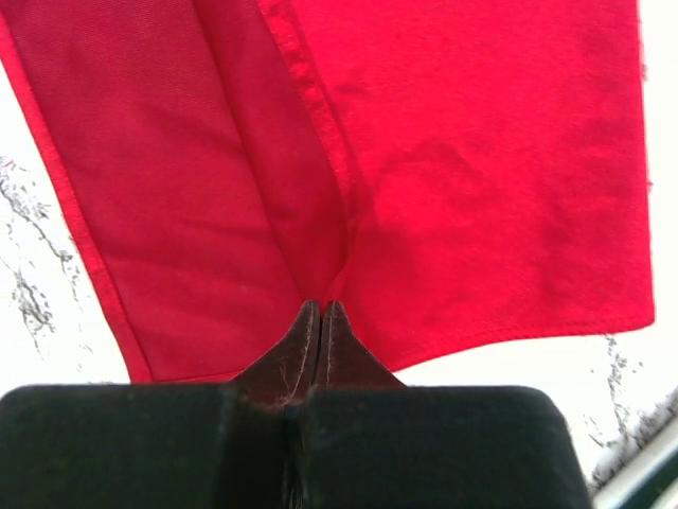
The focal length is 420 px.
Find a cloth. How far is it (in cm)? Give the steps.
Pixel: (427, 164)
Endpoints: (56, 190), (646, 190)
Size in the image = 646 - 56 = 590 px
Real size ≈ 26.1 cm
Depth = focal length * real size / size in the image = 420 * 26.1 / 590 = 18.6 cm
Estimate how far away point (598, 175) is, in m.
0.185
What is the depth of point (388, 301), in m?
0.194
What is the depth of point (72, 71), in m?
0.167
